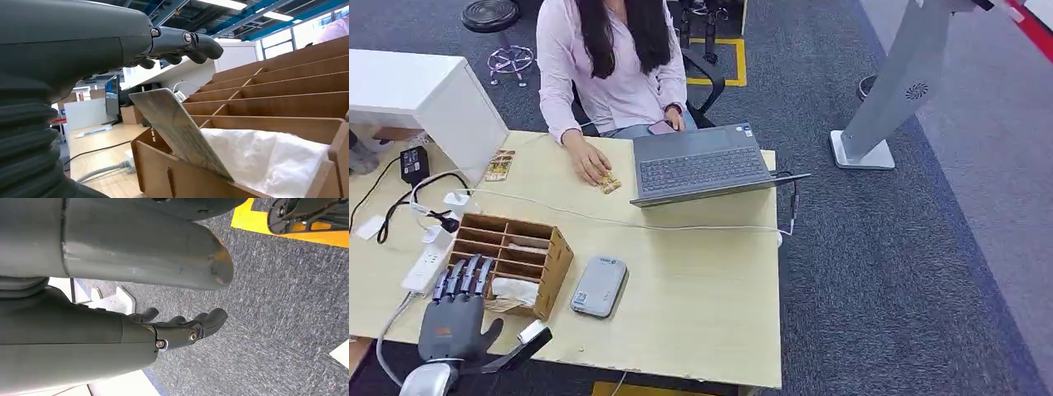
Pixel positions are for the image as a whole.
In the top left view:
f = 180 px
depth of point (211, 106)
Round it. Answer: Approx. 7 in.
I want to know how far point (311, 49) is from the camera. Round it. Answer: Approx. 7 in.
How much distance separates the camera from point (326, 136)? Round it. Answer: Approx. 3 in.
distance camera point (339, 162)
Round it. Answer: Approx. 3 in.
